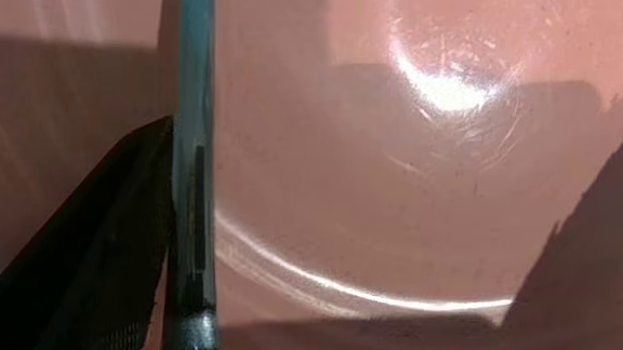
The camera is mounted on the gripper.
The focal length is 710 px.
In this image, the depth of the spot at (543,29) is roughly 13.3 cm.
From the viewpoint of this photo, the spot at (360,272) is 13.0 cm away.
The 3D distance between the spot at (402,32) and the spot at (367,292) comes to 4.9 cm.
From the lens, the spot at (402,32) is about 13.2 cm away.
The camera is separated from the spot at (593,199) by 13.2 cm.
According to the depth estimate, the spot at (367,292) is 13.0 cm from the camera.
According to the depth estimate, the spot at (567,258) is 13.2 cm from the camera.
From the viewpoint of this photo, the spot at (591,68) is 13.3 cm away.
